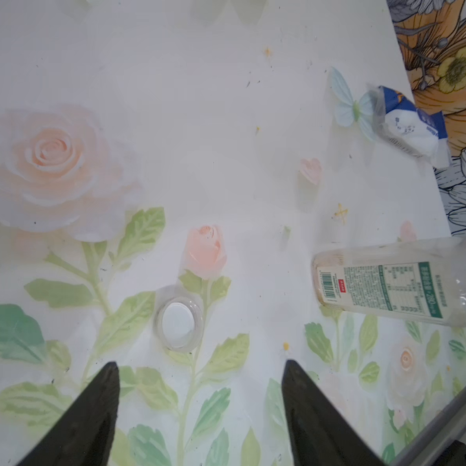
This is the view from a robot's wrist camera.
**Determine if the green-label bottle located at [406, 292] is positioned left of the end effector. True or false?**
false

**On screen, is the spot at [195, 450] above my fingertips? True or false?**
false

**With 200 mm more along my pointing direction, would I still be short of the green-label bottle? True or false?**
false

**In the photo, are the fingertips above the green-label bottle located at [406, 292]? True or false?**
false

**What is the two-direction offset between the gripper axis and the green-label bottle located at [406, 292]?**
165 mm to the right; 53 mm down

